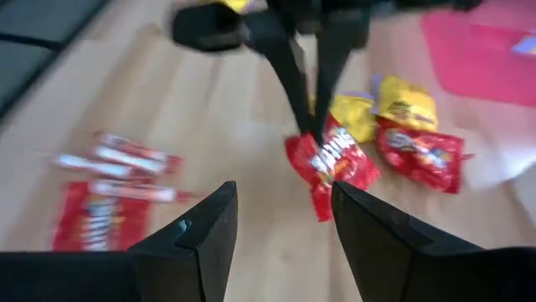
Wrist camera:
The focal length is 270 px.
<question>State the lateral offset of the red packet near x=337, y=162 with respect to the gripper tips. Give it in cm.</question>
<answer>4.0 centimetres to the right</answer>
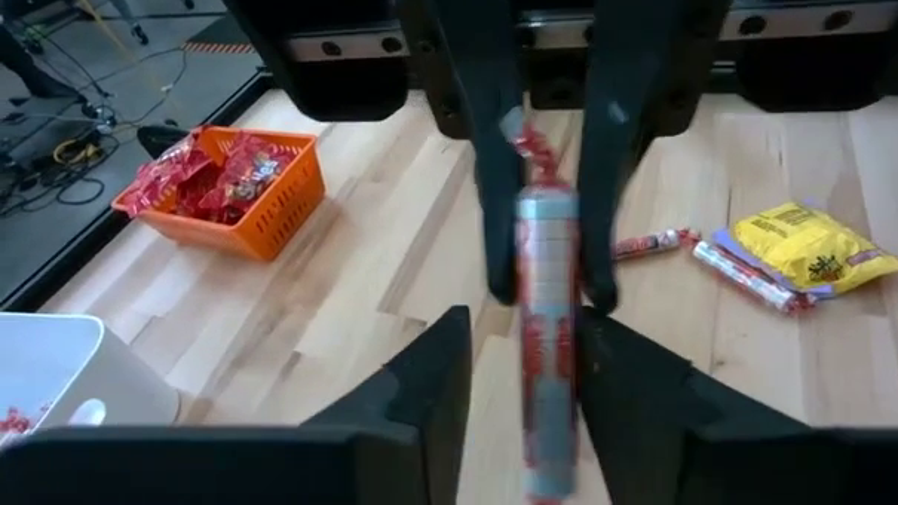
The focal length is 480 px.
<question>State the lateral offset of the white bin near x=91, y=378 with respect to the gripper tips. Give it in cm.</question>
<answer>22.1 centimetres to the left</answer>
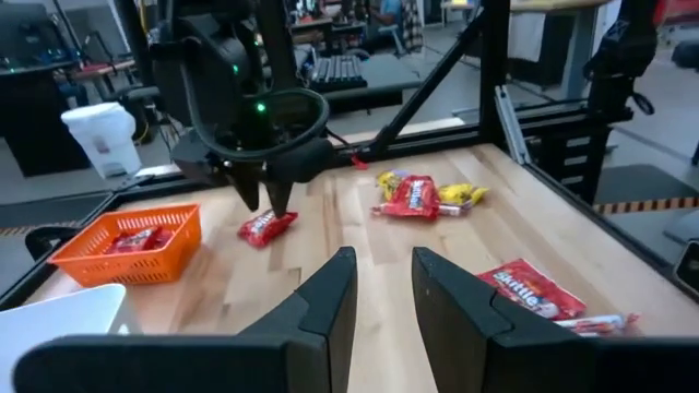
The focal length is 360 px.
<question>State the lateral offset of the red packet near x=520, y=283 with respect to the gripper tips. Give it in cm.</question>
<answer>15.6 centimetres to the right</answer>
